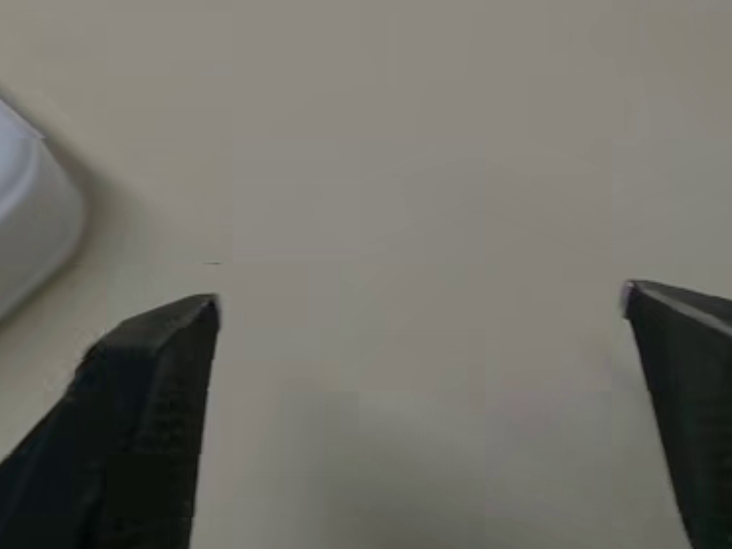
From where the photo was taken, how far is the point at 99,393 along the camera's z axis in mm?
70

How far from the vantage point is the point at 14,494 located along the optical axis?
6.3 centimetres

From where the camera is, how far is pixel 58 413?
68mm

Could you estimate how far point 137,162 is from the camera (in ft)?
0.582

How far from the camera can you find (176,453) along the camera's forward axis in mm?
80

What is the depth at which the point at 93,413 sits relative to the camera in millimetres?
68
